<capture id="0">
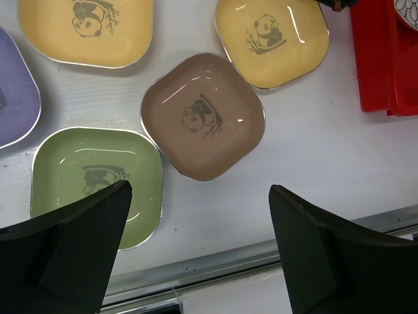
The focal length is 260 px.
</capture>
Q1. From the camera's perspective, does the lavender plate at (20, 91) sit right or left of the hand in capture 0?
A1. left

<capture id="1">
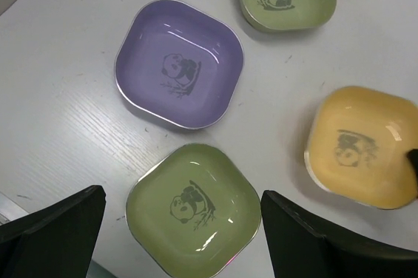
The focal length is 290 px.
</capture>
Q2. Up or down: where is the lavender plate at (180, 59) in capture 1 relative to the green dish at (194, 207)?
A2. up

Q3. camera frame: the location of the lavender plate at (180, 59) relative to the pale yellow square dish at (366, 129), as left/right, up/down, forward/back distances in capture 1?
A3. 0.248 metres left, 0.089 metres up, 0.010 metres back

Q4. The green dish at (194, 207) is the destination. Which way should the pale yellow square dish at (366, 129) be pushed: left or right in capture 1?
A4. left

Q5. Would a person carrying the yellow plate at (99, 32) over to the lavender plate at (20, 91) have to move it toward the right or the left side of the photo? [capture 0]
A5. left

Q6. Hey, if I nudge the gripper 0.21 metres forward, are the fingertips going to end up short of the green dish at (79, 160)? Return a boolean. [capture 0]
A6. false

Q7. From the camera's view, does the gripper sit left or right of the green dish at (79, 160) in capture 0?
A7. right

